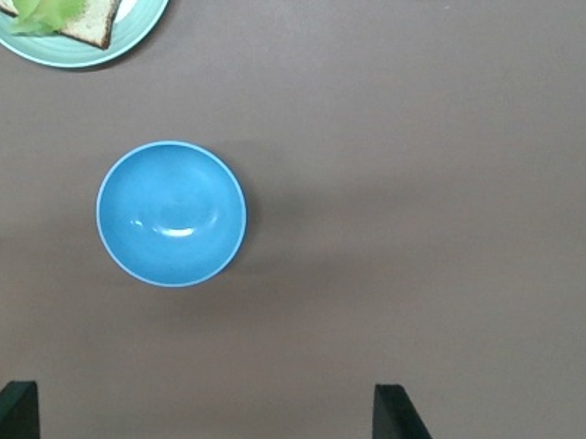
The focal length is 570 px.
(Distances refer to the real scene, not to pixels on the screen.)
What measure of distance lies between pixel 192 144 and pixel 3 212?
0.203m

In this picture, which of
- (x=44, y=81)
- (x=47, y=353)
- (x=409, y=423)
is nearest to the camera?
(x=409, y=423)

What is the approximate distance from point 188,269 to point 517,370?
0.359m

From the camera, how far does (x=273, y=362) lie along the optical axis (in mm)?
600

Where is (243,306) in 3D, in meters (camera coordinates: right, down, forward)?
(-0.051, 0.088, 0.584)

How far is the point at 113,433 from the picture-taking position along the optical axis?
606 mm

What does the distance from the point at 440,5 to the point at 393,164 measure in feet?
0.510

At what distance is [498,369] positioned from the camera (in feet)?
2.029

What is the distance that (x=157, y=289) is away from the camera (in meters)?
0.573

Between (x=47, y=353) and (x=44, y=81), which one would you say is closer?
(x=44, y=81)

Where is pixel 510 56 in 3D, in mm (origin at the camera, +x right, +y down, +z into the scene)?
(205, -155, 546)

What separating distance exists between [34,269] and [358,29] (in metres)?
0.398

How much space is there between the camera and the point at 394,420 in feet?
0.439

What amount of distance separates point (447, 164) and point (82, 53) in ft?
1.195

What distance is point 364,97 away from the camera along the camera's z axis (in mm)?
545

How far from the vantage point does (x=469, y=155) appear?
22.25 inches

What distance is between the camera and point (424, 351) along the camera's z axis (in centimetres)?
60.8

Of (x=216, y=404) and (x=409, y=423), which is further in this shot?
(x=216, y=404)

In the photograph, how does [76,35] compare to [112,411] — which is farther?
[112,411]

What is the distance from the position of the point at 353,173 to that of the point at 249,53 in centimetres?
15.3

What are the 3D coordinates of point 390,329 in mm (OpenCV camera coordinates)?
(98, 112, 600)

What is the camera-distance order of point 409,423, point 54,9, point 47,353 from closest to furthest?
point 409,423 < point 54,9 < point 47,353

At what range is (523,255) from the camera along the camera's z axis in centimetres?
59.2
